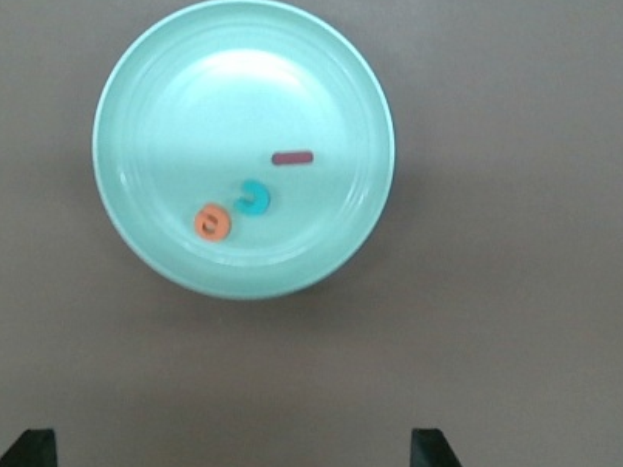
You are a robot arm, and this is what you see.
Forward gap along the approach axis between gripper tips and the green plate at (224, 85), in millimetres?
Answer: 245
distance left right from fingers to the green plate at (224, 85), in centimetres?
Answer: left by 2.2
